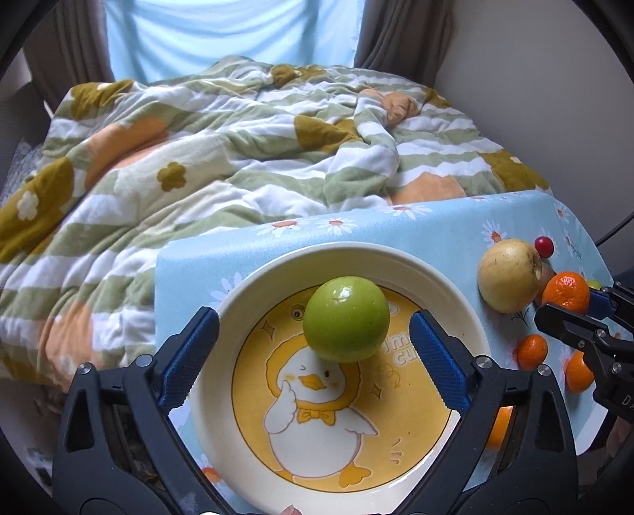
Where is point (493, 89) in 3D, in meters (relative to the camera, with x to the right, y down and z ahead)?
(0.791, -0.679, 0.708)

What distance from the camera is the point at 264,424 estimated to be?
12.2cm

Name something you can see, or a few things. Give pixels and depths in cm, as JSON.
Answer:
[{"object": "green apple", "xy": [346, 319], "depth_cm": 11.9}, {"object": "cream duck-print plate", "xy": [246, 301], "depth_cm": 14.5}]

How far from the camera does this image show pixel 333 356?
123mm

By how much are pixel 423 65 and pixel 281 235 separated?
141.1cm

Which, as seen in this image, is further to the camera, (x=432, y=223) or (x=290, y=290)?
(x=432, y=223)

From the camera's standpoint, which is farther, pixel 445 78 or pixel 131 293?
pixel 445 78

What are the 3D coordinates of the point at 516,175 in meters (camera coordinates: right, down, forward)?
(0.556, -0.185, 0.487)

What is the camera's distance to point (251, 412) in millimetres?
125

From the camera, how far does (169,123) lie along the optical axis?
0.510 m

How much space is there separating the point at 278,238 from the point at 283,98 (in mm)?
693

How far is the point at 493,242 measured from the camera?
0.233m

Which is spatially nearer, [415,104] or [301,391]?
[301,391]

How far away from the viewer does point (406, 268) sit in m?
0.168

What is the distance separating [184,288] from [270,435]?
0.128 meters

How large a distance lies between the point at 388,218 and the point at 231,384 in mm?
200

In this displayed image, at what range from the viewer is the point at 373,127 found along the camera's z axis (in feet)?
1.766

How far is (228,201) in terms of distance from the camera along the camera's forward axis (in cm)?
43.2
